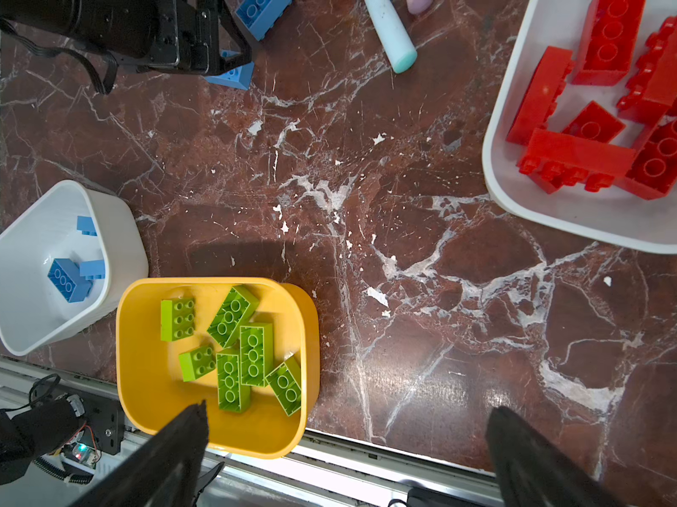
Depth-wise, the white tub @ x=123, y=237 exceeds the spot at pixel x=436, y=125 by 0.093 meters.
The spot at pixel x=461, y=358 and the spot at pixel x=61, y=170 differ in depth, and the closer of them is the spot at pixel x=461, y=358.
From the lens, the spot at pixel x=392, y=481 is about 0.306 meters away.
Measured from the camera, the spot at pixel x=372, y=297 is 0.309 meters away.
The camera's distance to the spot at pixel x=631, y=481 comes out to 0.236 meters.
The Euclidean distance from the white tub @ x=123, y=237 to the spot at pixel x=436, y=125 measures 0.405 meters.
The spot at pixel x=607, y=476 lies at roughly 0.241 meters from the camera.
